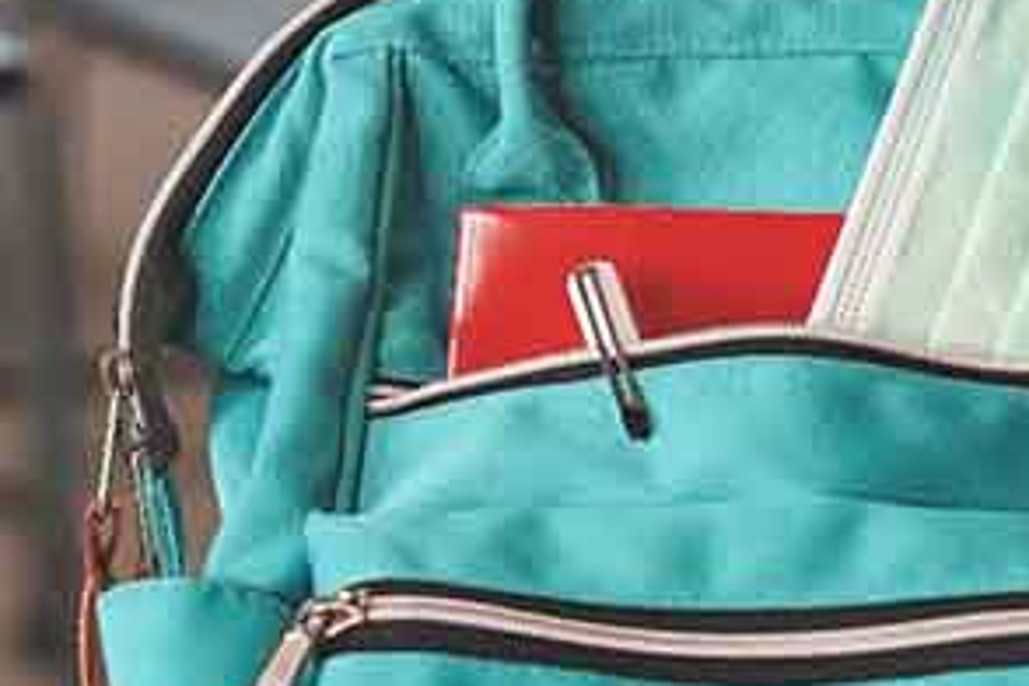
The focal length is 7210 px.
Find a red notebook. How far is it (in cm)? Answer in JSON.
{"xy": [649, 271], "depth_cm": 163.4}
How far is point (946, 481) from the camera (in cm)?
161.2
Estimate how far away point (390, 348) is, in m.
1.641
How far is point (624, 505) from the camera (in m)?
1.593
